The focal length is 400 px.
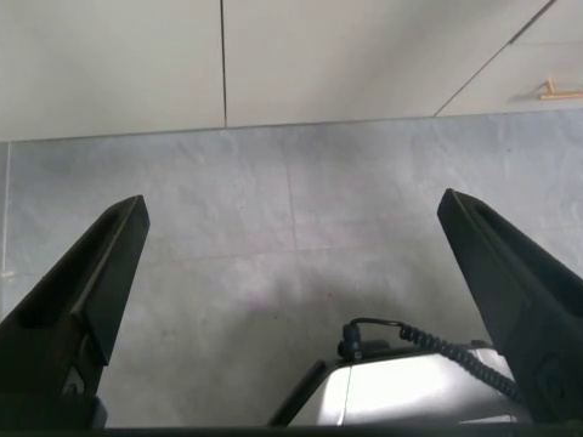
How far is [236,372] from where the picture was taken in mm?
698

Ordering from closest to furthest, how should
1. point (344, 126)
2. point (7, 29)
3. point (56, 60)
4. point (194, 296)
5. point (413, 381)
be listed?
point (7, 29), point (56, 60), point (413, 381), point (194, 296), point (344, 126)

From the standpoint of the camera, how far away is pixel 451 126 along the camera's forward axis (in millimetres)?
889

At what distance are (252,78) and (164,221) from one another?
1.107ft

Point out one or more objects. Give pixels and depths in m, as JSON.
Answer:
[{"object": "floor", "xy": [281, 254], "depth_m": 0.759}]

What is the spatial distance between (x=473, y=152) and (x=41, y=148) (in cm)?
91.2

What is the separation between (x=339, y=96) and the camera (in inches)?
24.94

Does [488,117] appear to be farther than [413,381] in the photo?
Yes

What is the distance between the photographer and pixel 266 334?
0.72 m

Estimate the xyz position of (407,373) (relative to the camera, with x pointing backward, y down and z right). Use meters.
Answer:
(-0.522, 0.207, 0.153)

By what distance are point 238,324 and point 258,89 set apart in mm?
418

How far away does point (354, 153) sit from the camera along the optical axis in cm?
82.9

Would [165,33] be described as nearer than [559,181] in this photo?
Yes

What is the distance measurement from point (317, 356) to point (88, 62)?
0.60m

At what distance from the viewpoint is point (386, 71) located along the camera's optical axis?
1.904 feet

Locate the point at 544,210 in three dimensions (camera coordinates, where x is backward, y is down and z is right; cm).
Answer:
(-90.3, -1.7, 56.8)

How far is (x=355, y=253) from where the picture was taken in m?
0.78

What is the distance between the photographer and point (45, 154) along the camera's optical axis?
28.97 inches
